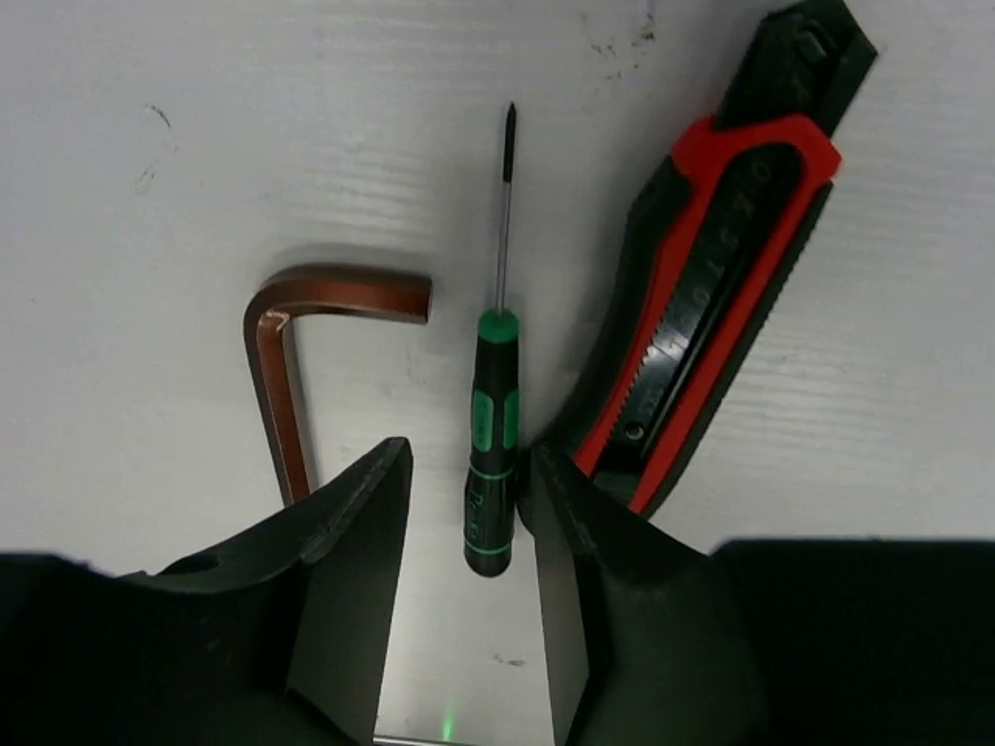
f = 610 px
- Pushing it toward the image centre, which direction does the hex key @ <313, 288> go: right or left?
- right
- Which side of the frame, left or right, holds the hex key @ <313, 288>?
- left
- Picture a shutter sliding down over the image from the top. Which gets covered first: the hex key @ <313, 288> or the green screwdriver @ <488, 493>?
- the hex key
